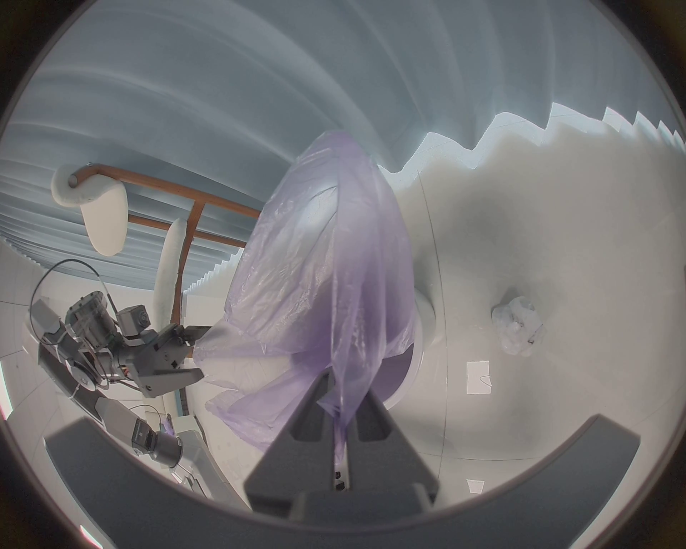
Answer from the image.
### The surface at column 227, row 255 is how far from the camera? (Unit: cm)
Around 103.3 centimeters.

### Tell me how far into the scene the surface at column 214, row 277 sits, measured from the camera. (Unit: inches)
Around 52.3 inches.

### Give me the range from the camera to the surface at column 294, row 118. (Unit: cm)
Around 31.3 centimeters.

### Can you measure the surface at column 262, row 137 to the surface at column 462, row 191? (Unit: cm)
Around 45.6 centimeters.

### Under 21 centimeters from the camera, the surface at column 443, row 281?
Nope.

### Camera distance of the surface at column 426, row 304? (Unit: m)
Around 0.374 meters.

